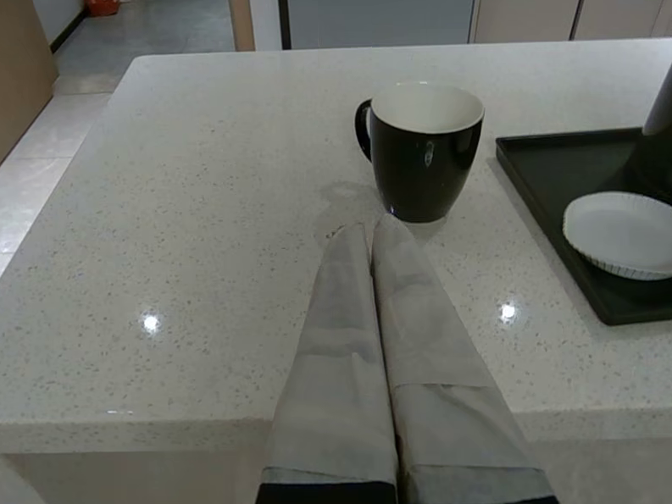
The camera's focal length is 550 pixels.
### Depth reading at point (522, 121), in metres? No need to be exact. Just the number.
0.62

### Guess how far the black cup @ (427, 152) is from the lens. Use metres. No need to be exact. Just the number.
0.42

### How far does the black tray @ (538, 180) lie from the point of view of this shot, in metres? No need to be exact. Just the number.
0.52

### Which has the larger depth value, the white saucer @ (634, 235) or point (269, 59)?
point (269, 59)

